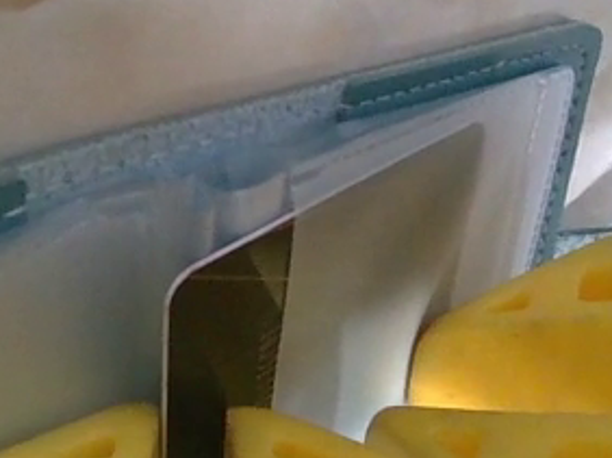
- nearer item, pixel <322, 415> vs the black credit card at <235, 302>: the black credit card at <235, 302>
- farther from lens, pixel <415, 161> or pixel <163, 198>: pixel <415, 161>
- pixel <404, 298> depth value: 12.5 cm
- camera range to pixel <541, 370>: 12.2 cm
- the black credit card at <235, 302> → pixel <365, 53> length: 3.3 cm
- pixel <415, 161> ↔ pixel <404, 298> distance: 2.1 cm
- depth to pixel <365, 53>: 10.2 cm
